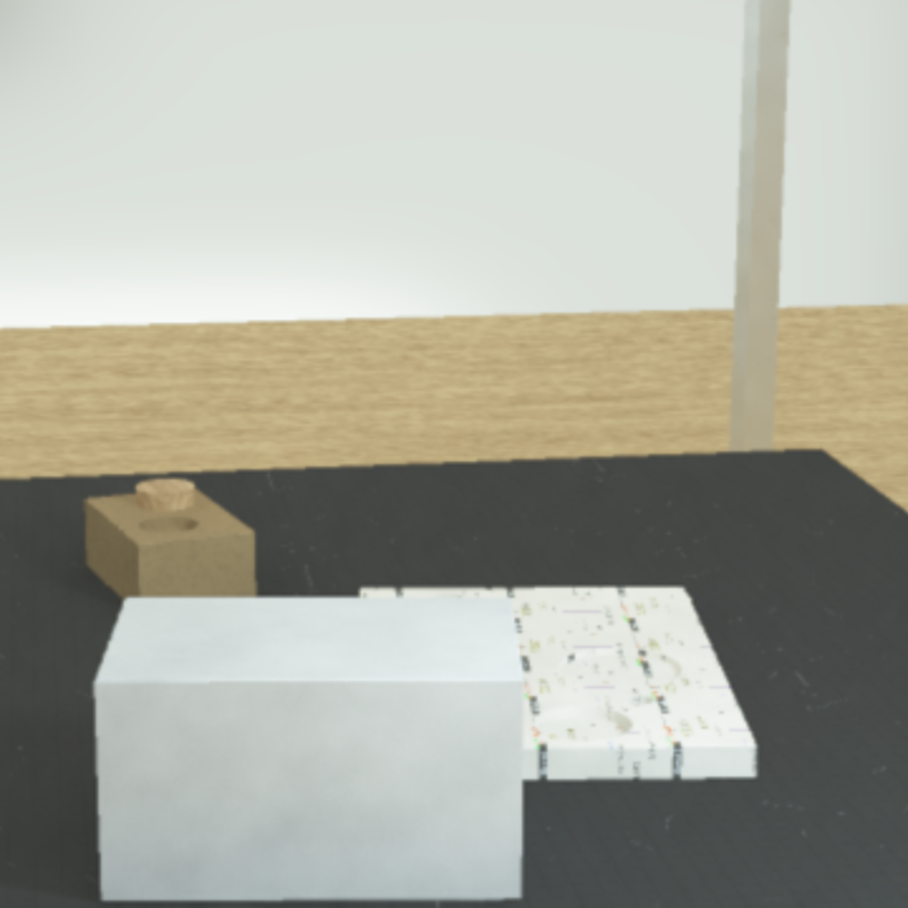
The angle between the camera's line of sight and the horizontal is 14 degrees.
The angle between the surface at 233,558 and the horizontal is 90 degrees.
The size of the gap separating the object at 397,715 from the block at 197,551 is 9.2in.
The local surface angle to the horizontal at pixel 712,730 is 0 degrees.
